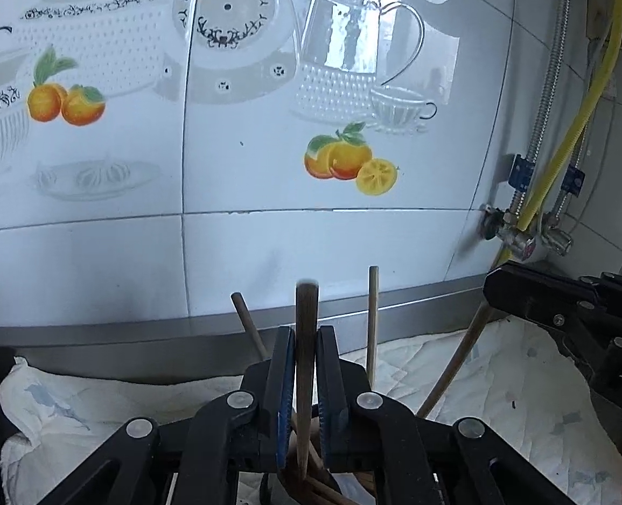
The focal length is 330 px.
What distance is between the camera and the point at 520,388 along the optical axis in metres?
0.404

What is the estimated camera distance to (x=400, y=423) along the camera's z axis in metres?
0.070

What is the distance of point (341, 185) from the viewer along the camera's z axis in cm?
30.0

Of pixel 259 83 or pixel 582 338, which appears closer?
pixel 582 338

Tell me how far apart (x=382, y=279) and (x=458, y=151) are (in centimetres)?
17.4

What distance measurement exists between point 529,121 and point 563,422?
444 mm

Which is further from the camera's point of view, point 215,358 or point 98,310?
point 215,358

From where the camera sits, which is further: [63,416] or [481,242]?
[481,242]

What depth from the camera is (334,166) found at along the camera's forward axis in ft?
0.942

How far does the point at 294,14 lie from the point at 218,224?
0.184 meters

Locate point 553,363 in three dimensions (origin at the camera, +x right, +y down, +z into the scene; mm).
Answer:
(421, 193, 439)

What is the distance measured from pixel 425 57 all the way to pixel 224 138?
20.0 cm

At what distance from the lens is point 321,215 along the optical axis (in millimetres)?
309

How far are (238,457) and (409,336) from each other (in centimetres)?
39.4

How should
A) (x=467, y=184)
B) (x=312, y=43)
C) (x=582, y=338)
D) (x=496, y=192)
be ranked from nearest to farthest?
(x=582, y=338), (x=312, y=43), (x=467, y=184), (x=496, y=192)

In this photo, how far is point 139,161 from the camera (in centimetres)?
21.9

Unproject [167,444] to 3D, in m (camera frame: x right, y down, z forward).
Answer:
(-0.034, 0.046, 0.065)

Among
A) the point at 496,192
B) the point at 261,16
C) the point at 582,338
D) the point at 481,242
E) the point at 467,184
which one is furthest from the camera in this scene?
the point at 481,242

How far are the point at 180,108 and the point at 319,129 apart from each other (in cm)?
11.4

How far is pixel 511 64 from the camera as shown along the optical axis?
0.971 feet

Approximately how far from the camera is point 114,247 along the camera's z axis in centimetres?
24.4

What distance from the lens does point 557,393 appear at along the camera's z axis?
38.9 cm

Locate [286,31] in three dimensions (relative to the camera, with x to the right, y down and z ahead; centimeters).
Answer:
(-1.8, -16.6, 20.9)
